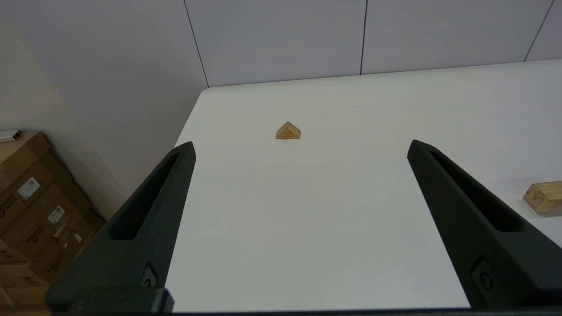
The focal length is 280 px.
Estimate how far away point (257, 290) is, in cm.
32.3
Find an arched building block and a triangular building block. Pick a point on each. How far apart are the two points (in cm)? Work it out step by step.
Arched building block: at (545, 198), depth ≈ 35.5 cm
Triangular building block: at (288, 131), depth ≈ 53.6 cm
Difference in the image plane ≈ 33.8 cm
Depth difference = 53.6 - 35.5 = 18.1 cm
Distance = √(difference in the image plane² + depth difference²) = √(33.8² + 18.1²) = 38.3 cm
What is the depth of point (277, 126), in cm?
57.5
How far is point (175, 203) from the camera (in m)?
0.095
